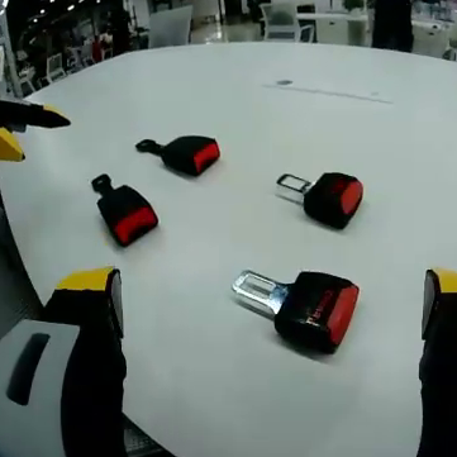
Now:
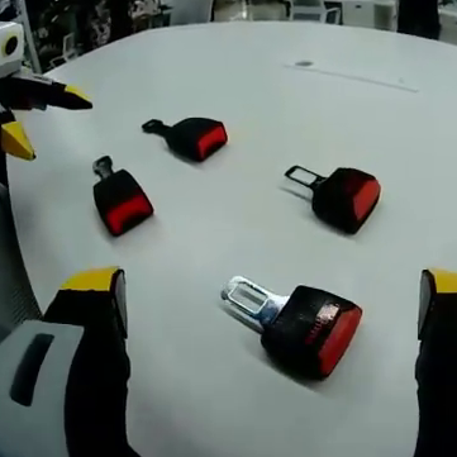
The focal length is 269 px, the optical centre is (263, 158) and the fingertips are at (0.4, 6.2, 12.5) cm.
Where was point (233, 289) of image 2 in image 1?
[242, 282]
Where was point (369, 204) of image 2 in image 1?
[353, 202]
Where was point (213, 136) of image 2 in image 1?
[207, 152]
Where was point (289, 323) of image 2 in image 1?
[297, 305]
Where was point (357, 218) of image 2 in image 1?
[344, 215]
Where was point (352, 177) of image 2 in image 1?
[337, 180]
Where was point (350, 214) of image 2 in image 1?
[338, 212]
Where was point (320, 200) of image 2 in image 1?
[310, 202]
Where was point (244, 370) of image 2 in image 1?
[258, 352]
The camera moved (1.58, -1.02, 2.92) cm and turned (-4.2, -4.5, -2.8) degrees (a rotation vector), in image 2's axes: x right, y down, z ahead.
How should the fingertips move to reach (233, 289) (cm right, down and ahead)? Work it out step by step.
Same point in image 1: (242, 282)
Lens distortion: noticeable, but triangulation still works here
Without the rotation = (242, 282) rotated by (4.2, 4.5, 2.8) degrees = (258, 258)
Disparity in y = 258 − 289 = -31 px
Pixels from centre = 258 − 158 = 100 px
Depth = (focal length × move down − pixels from centre × move ahead) ÷ disparity = (269 × (-1.02) − 100 × 2.92) ÷ (-31) = (-274.38 − 292) ÷ (-31) = -566.38 ÷ (-31) = 18.3 cm
Right of the camera ≈ -2.2 cm
Down from the camera ≈ 9.8 cm
Offset = (right, down, depth) − fingertips = (-2.2, 9.8, 18.3) − (0.4, 6.2, 12.5) = (-2.6, 3.6, 5.8) cm
Between the fingers? no
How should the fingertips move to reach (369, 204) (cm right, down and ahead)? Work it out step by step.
Same point in image 1: (353, 202)
Lens distortion: small
Without the rotation = (353, 202) rotated by (4.2, 4.5, 2.8) degrees = (374, 188)
Disparity in y = 188 − 204 = -16 px
Pixels from centre = 188 − 158 = 30 px
Depth = (focal length × move down − pixels from centre × move ahead) ÷ disparity = (269 × (-1.02) − 30 × 2.92) ÷ (-16) = (-274.38 − 87.6) ÷ (-16) = -361.98 ÷ (-16) = 22.6 cm
Right of the camera ≈ 9.5 cm
Down from the camera ≈ 4.1 cm
Offset = (right, down, depth) − fingertips = (9.5, 4.1, 22.6) − (0.4, 6.2, 12.5) = (9.1, -2.1, 10.1) cm
Between the fingers? no
